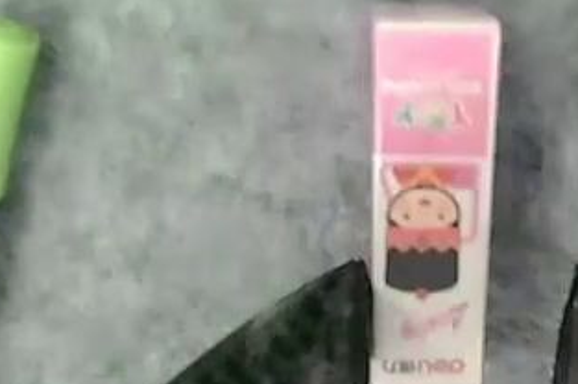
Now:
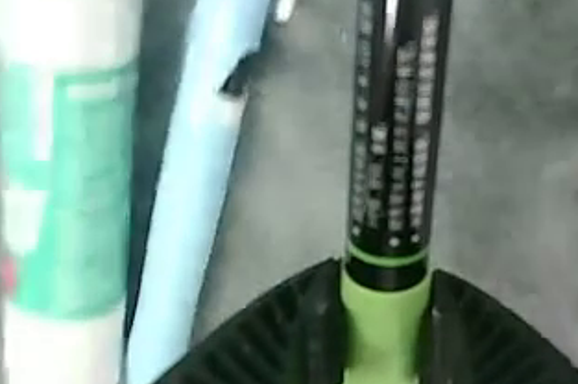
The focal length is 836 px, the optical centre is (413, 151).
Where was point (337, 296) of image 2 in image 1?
on the gripper
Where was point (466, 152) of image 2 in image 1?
out of view
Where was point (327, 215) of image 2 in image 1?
out of view
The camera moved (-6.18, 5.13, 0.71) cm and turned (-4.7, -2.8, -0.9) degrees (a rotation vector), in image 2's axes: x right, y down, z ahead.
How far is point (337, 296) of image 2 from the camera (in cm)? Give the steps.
In image 1: it moves with the camera, so can't triangulate
Depth ≈ 12.2 cm
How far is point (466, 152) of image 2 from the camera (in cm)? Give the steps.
In image 1: out of view, so can't triangulate
Depth ≈ 14.9 cm
